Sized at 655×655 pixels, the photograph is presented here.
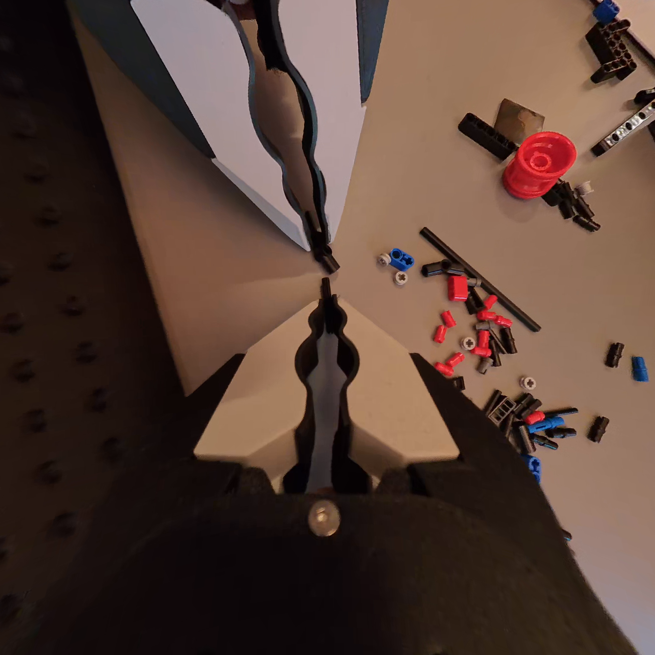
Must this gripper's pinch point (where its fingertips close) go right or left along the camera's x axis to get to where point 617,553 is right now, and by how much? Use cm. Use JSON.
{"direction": "right", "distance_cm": 16.9}

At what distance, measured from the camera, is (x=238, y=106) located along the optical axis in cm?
9.6

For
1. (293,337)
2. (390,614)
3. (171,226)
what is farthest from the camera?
(171,226)

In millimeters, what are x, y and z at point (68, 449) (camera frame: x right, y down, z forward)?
(-107, 50, 114)

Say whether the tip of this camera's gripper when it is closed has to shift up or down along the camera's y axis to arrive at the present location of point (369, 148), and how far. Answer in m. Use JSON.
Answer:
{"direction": "up", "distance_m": 0.098}

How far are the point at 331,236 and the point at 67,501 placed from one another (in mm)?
166

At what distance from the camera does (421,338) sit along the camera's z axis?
16.2cm

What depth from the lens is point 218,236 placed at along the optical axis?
0.15m

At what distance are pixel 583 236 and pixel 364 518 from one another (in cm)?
23.6

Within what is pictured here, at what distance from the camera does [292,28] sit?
86mm

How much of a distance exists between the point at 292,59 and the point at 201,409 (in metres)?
0.11

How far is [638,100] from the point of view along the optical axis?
206mm

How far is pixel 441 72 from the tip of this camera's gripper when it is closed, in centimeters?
18.1

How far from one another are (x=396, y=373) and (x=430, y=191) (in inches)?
5.57

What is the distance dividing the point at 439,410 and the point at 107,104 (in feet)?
0.74

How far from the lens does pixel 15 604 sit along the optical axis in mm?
104

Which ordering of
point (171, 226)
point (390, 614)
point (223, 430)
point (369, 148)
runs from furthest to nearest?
point (369, 148) > point (171, 226) > point (223, 430) > point (390, 614)

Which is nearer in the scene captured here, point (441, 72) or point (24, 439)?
point (24, 439)

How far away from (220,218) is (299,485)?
0.15m

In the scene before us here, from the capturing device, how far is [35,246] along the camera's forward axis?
0.12 metres

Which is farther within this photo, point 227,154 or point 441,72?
point 441,72

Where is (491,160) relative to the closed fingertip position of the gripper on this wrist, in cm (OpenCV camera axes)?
(11.0, -9.7, 3.2)

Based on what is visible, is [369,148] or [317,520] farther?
[369,148]

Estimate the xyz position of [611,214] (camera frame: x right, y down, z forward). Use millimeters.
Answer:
(198, -79, 192)

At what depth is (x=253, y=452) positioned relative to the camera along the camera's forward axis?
64 mm

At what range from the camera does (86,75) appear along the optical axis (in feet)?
0.50

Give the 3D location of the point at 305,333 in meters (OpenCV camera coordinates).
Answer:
(-0.008, 0.002, 0.104)
